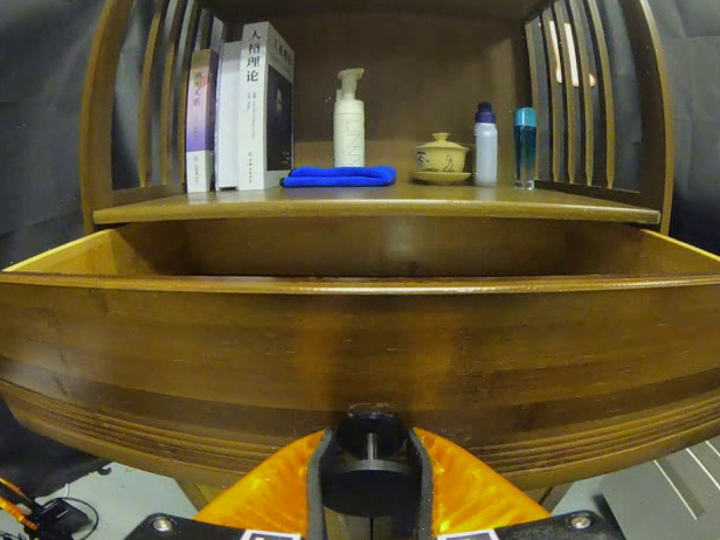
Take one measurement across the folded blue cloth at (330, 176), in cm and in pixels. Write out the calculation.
Real size ~ 14.3 cm
Opposite edges: (285, 177), (395, 175)
Size in the image = sqrt((395 - 285)**2 + (177 - 175)**2) = 110 px
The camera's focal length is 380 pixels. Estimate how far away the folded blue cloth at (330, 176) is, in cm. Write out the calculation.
Distance from the camera = focal length * real size / size in the image = 380 * 14.3 / 110 = 49.4 cm
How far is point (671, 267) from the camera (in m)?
0.243
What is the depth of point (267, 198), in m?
0.331
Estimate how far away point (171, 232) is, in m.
0.391
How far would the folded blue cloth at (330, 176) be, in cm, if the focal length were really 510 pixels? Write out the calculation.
Distance from the camera = focal length * real size / size in the image = 510 * 14.3 / 110 = 66.3 cm
